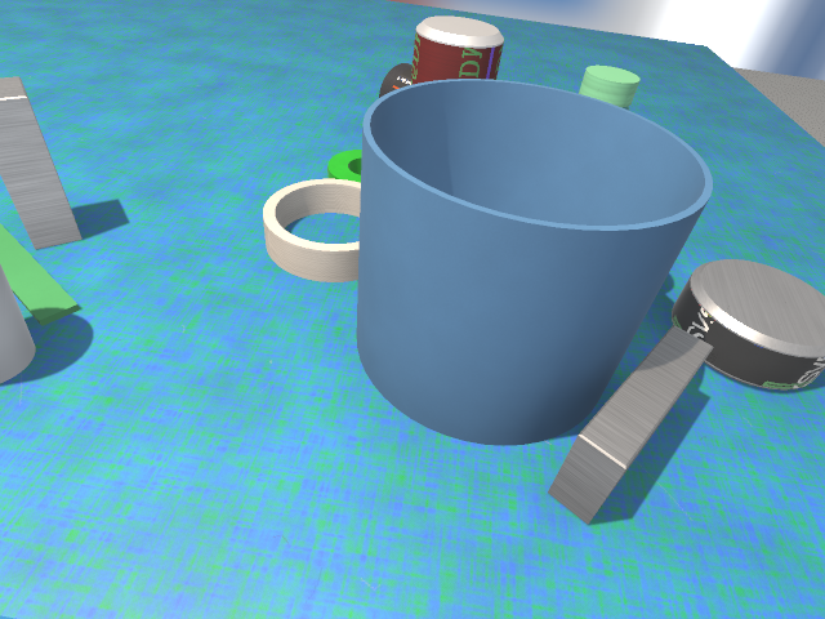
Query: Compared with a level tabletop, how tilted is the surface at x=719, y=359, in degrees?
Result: 89
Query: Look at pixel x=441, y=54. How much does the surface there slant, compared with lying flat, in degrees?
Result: 90
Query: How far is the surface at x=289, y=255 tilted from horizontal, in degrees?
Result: 90
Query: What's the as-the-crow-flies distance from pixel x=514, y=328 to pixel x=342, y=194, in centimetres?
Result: 22.3
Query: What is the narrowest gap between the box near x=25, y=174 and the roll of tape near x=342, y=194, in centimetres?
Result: 11.5
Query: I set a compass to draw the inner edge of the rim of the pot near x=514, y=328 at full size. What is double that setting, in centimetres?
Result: 13.9
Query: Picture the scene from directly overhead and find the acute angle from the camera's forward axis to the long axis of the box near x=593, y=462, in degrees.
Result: 39
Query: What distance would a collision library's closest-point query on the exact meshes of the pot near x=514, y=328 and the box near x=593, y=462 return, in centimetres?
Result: 0.8
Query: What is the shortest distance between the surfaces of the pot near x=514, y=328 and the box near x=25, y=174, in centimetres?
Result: 19.0
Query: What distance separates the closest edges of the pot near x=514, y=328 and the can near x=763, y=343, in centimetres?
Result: 5.1
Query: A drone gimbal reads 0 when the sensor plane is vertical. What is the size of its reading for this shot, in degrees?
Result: 41
